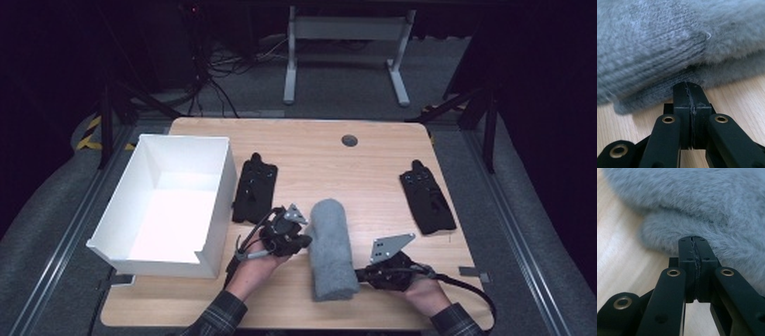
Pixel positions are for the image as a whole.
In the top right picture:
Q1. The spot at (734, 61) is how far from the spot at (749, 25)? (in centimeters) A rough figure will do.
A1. 3cm

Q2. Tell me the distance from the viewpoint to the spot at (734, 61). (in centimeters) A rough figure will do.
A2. 12cm

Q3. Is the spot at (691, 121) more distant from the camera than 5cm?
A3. yes

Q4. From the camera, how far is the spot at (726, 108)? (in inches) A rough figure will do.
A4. 4in

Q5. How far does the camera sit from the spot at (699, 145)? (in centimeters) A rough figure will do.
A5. 8cm

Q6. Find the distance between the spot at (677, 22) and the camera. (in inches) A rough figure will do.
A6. 3in

